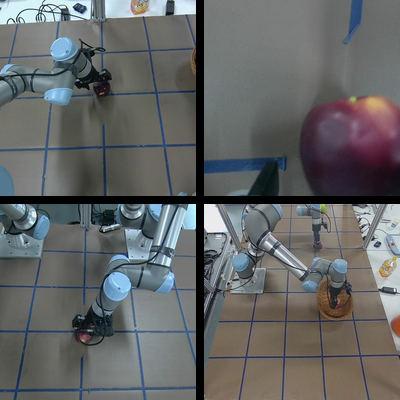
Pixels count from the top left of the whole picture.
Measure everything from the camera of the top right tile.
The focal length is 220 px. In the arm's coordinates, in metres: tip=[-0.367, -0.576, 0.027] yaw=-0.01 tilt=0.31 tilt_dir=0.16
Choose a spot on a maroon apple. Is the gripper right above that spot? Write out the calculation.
Maroon apple: at (358, 148)
Spot straight below the gripper: (345, 164)
Offset right in the image ≈ 0.007 m
Offset up in the image ≈ 0.014 m
Image right, in the arm's axes = (cos(yaw), sin(yaw)) = (cos(-0.01), sin(-0.01)) = (1.000, -0.010)
Image up, in the arm's axes = (-sin(yaw), cos(yaw)) = (0.010, 1.000)
Move = offset right · image right + offset up · image up = 0.007 · (1.000, -0.010) + 0.014 · (0.010, 1.000) = (0.007, 0.014) m
New position = tip + move = (-0.367, -0.576) + (0.007, 0.014) = (-0.360, -0.562) m
Distance to move = √(0.007² + 0.014²) = 0.016 m
Lined up (within 0.02 m)? 0.016 < 0.02, so yes
